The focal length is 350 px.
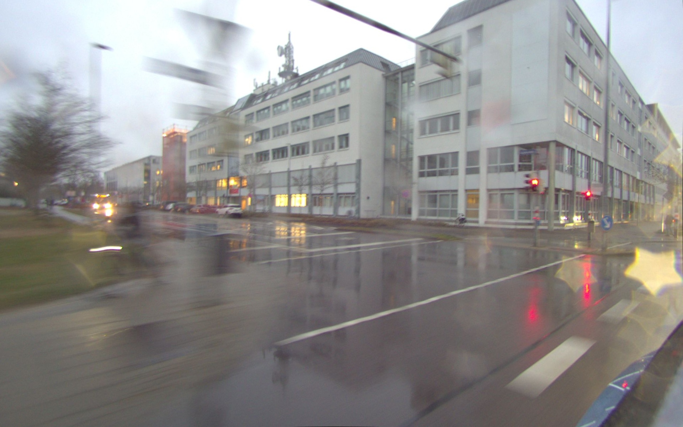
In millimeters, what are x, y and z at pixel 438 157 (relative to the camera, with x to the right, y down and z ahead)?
(9988, -4916, 34749)

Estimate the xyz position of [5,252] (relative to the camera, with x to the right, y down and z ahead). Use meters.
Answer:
(-9.46, 1.19, 10.09)

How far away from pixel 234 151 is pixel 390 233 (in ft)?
179

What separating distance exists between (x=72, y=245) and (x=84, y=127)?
10953 millimetres

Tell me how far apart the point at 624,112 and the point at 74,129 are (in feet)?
192

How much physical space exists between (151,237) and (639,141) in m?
65.7

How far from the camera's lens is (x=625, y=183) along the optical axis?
45.2m

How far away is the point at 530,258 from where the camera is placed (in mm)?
11339

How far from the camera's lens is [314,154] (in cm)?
4929

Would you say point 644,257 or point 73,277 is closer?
point 73,277

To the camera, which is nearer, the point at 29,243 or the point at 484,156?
the point at 29,243

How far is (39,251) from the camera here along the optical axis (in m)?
10.9

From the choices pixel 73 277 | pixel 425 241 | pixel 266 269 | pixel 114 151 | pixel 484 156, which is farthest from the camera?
pixel 484 156

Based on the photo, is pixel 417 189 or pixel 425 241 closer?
pixel 425 241

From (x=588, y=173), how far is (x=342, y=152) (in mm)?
26135

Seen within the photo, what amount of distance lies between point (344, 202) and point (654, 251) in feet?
112

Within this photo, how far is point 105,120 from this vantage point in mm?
21833

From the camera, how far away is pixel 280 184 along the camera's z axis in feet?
183

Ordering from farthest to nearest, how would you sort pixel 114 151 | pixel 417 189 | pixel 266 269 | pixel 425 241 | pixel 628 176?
pixel 628 176, pixel 417 189, pixel 114 151, pixel 425 241, pixel 266 269

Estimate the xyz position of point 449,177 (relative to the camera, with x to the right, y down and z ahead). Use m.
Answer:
(10.85, -2.93, 33.94)

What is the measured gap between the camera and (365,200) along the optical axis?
43.6 metres

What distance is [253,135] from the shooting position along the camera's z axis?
207ft

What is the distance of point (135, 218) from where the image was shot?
6044 millimetres
